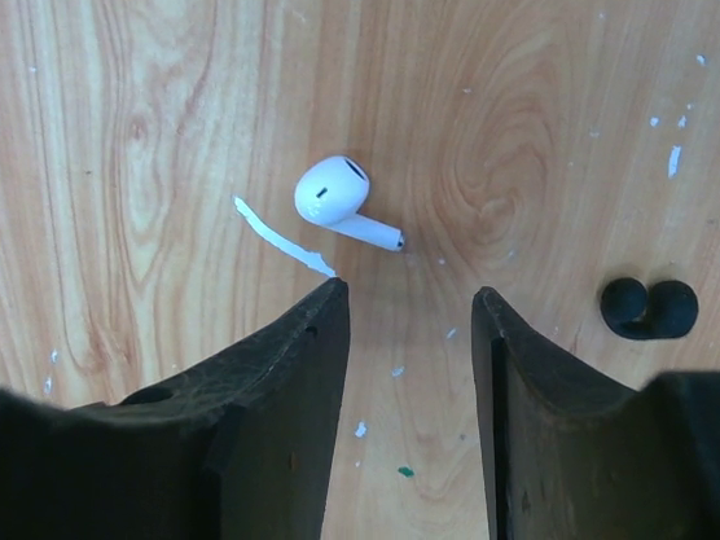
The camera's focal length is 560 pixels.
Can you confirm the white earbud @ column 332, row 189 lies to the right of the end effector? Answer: no
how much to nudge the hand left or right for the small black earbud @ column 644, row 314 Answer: Laterally, the small black earbud @ column 644, row 314 lies away from the gripper tips by 6.9 cm right.
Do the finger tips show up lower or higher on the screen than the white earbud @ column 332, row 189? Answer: The finger tips are lower in the camera image.
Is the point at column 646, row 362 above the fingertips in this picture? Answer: No.
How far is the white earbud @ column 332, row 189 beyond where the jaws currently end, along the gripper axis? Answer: The along-axis distance from the fingertips to the white earbud @ column 332, row 189 works out to 1.3 cm.
